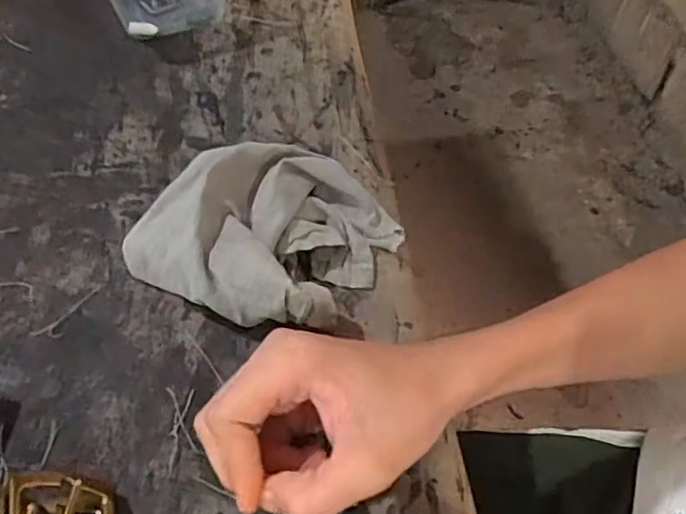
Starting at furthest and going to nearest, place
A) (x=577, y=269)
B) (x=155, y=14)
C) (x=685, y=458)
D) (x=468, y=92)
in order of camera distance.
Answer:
(x=468, y=92) > (x=577, y=269) > (x=155, y=14) > (x=685, y=458)

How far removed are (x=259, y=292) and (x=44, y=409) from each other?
0.128 meters

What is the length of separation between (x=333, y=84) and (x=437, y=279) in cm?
95.7

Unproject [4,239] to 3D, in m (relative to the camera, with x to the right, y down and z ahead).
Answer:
(-0.211, -0.011, 0.387)

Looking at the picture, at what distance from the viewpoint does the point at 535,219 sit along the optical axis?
56.86 inches

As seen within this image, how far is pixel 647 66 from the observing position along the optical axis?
5.558ft

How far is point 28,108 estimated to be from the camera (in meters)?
0.456

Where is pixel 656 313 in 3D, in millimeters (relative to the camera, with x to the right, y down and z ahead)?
(176, 32, 348)

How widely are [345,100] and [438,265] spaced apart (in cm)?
96.2

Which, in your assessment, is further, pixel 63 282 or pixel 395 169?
pixel 395 169

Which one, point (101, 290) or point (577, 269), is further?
point (577, 269)

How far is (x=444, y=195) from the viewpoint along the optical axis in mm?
1466

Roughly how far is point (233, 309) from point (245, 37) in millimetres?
273

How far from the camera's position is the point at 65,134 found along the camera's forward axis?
0.443 meters

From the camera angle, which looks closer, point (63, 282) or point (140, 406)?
point (140, 406)

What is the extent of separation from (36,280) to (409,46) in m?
1.656

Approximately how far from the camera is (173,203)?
363 millimetres

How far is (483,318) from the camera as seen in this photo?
139.2 cm

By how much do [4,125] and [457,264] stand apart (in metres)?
1.081

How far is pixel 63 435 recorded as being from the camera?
0.319 m

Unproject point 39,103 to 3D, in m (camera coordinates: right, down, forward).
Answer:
(-0.224, -0.113, 0.459)

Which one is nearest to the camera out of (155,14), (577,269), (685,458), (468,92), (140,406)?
(140,406)

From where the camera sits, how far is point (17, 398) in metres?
0.329
